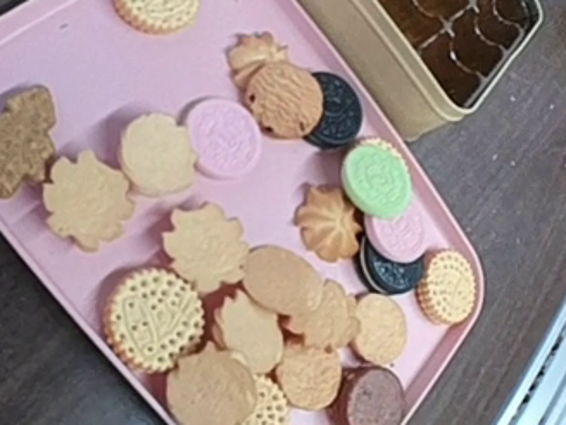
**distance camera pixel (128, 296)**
0.253 metres.

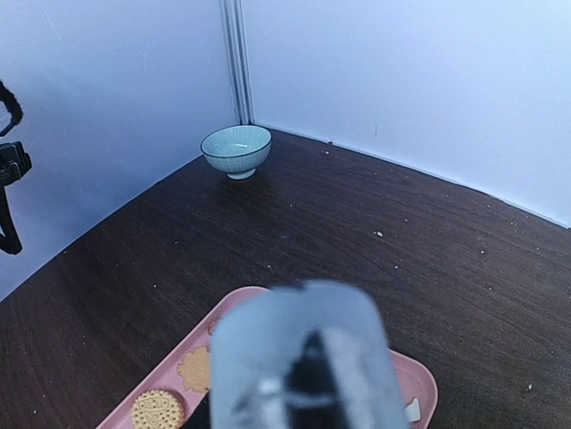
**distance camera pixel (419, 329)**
0.261 metres.

